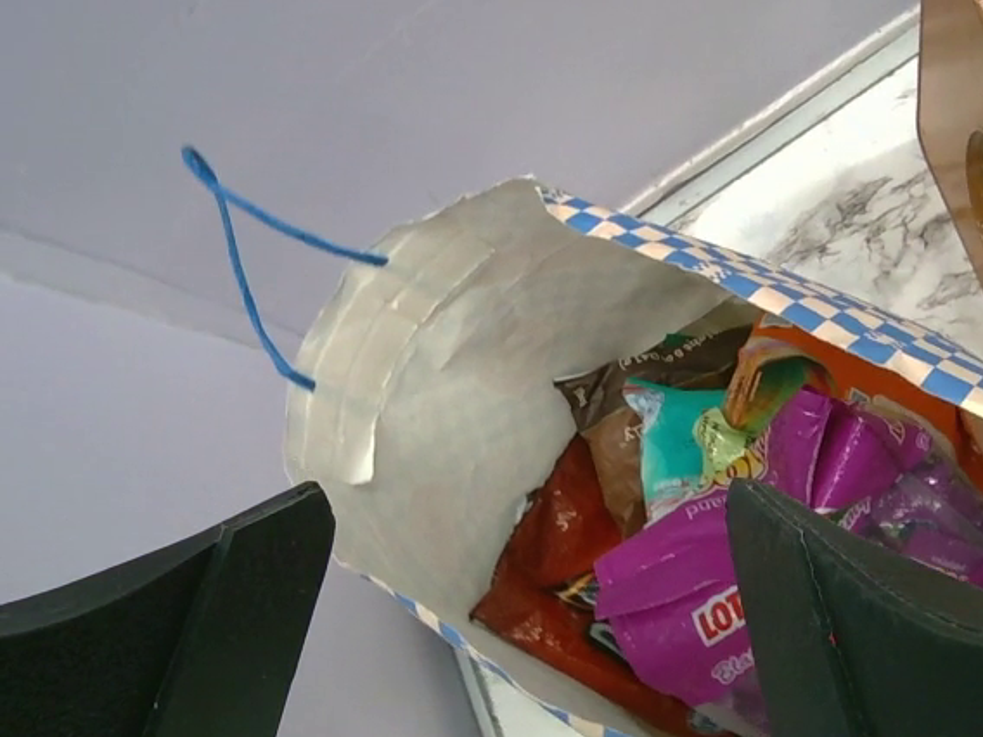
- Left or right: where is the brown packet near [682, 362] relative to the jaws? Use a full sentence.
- To bring the tool in line with the brown packet near [682, 362], nudge it right.
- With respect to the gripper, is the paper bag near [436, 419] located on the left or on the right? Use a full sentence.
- In the photo, the paper bag near [436, 419] is found to the left of the gripper.
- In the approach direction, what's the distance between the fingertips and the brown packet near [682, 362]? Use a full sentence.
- The forward offset of the brown packet near [682, 362] from the gripper's fingertips along the approach axis is 20.8 cm.
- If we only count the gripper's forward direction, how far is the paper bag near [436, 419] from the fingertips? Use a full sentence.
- The along-axis distance from the fingertips to the paper bag near [436, 419] works out to 16.1 cm.
